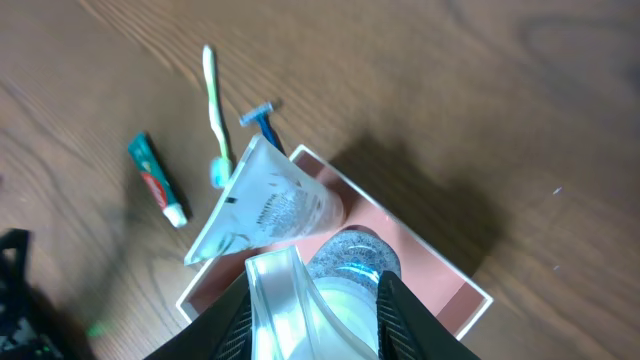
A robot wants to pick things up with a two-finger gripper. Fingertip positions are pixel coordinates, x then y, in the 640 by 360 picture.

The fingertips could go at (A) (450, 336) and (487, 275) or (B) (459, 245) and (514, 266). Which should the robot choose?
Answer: A

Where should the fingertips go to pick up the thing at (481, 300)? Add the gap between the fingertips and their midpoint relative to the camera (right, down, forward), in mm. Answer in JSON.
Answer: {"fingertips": [[446, 300], [486, 319]], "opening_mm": 32, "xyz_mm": [120, 106, 259]}

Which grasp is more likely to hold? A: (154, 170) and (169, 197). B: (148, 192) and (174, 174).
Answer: B

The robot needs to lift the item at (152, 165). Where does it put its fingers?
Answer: [[147, 190], [171, 169]]

